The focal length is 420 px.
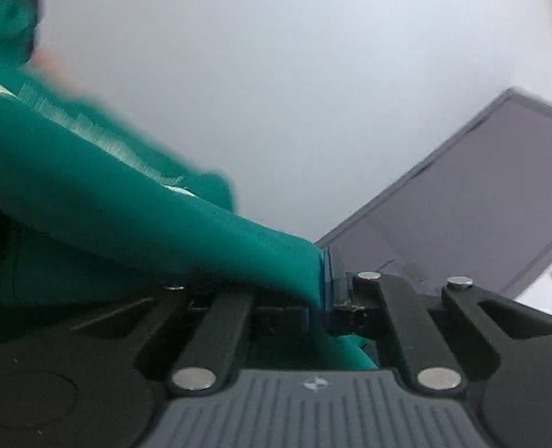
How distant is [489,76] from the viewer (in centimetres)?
203.7

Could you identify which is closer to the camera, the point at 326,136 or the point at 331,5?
the point at 331,5

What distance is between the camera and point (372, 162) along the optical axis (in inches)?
82.94

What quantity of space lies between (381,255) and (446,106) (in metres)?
0.888

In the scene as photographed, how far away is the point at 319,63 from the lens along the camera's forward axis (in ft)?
5.791

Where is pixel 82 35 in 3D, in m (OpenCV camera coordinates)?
(-0.808, -0.724, 1.442)

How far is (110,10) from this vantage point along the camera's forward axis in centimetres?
142.4

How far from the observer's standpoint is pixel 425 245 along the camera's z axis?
1825 millimetres

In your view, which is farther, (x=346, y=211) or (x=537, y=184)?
(x=346, y=211)

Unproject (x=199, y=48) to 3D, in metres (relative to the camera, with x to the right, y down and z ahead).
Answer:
(-0.331, -0.714, 1.600)

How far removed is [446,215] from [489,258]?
0.353m

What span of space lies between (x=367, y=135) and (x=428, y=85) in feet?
1.394

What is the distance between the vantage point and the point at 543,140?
173.6 cm

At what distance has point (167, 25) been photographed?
4.983 ft

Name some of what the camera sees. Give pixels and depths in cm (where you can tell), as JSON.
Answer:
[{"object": "dark screen", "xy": [502, 192], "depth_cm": 172.7}, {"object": "large green garment", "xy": [58, 188]}]

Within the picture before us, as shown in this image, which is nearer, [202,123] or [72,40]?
[72,40]

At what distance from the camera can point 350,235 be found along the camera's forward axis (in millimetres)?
2138

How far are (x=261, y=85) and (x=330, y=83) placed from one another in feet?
1.058
